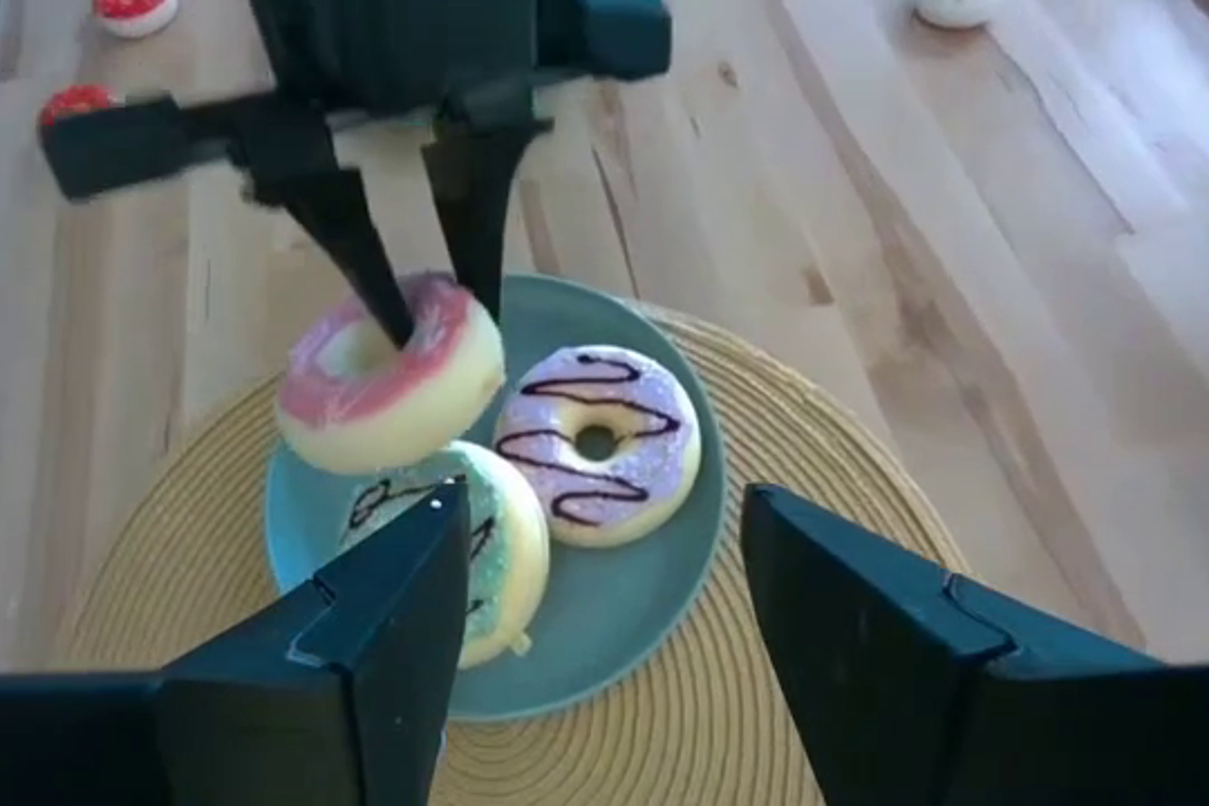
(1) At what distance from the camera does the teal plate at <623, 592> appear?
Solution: approximately 11.0 in
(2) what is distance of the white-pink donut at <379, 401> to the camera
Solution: approximately 8.6 in
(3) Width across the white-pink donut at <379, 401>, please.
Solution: approximately 2.9 in
